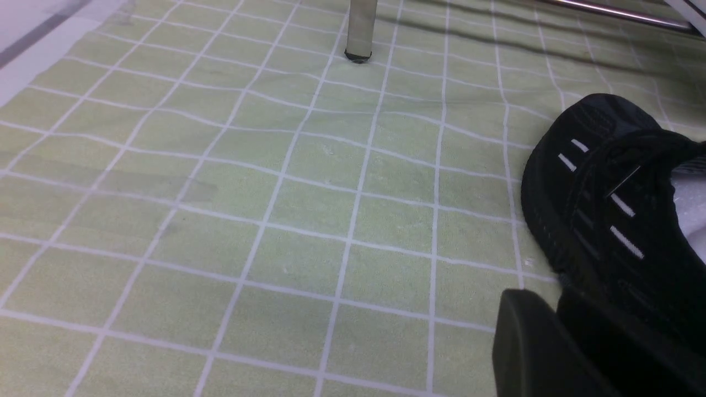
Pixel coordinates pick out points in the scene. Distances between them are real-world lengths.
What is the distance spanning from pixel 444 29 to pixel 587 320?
0.428 meters

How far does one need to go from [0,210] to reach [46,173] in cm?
3.2

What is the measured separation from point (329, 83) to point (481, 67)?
0.473ft

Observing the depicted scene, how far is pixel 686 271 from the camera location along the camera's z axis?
0.189m

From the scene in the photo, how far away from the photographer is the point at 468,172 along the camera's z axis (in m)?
0.332

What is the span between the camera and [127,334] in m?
0.219

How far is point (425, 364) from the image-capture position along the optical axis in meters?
0.230

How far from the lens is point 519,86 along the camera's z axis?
0.425 m

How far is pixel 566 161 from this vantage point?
291 millimetres

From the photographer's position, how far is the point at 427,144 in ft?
1.130

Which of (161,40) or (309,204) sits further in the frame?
(161,40)

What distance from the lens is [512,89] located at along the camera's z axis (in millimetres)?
419

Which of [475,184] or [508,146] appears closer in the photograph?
[475,184]

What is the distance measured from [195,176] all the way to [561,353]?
0.245 meters

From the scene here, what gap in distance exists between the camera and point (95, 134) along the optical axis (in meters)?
0.307

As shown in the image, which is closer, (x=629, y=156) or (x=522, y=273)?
(x=629, y=156)

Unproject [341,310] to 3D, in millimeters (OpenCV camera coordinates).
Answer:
(-7, 52, 244)

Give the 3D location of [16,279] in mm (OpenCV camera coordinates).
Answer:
(-156, 34, 230)

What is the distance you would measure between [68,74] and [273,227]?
19.9 cm

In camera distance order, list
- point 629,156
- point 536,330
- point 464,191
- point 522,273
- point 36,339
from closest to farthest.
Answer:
point 536,330 < point 36,339 < point 629,156 < point 522,273 < point 464,191

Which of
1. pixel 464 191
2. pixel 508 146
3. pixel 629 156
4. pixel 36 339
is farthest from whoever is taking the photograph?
pixel 508 146

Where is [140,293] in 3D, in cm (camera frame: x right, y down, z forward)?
(-10.1, 4.1, 23.5)

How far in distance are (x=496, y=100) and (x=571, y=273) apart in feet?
0.610
